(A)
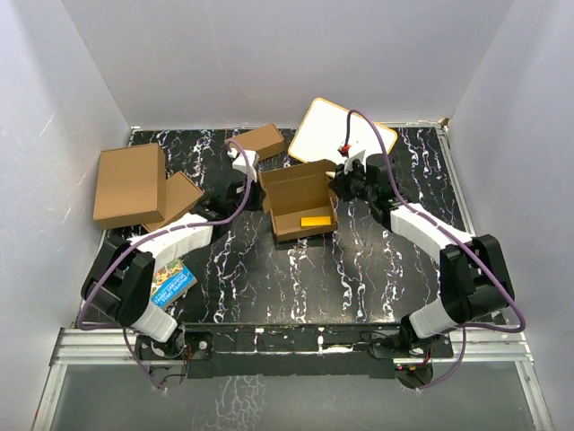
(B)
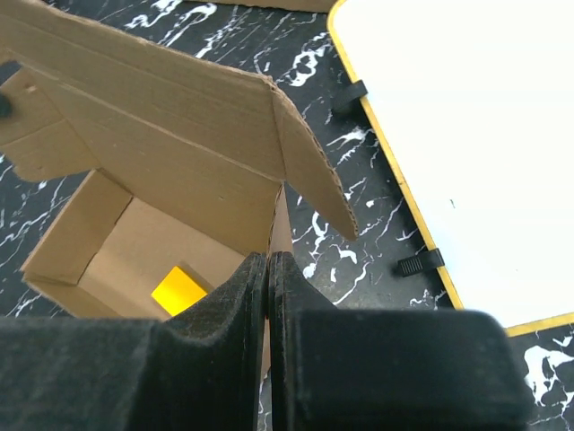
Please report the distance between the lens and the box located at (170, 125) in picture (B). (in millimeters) 152
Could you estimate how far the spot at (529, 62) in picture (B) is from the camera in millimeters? 227
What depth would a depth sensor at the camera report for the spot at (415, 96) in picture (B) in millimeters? 267
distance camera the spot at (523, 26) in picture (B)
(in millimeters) 229
